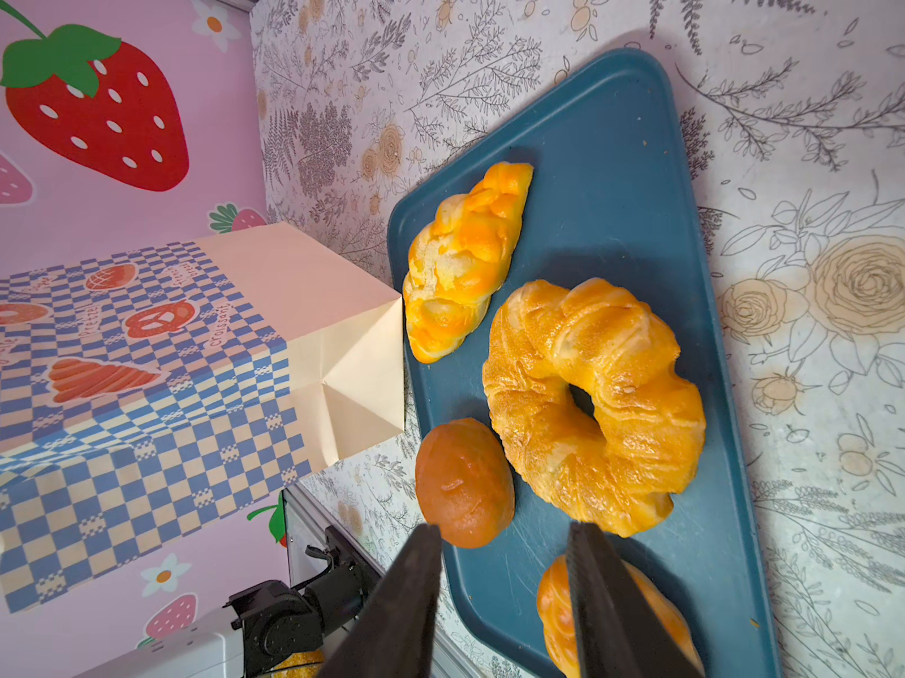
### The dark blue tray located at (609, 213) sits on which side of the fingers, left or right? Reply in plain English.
To center on the dark blue tray located at (609, 213), the arm must translate right.

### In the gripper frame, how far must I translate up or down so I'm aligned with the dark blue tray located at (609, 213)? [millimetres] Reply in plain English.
For the arm to point straight at the dark blue tray located at (609, 213), its up/down shift in the gripper's own frame is 48 millimetres up.

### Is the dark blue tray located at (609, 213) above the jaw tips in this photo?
Yes.

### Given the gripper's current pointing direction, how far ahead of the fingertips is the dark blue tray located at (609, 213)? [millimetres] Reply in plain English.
Along the tool axis, the dark blue tray located at (609, 213) sits beyond the tool tip by 172 millimetres.

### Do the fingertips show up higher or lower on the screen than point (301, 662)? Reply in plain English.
The fingertips are higher in the image.

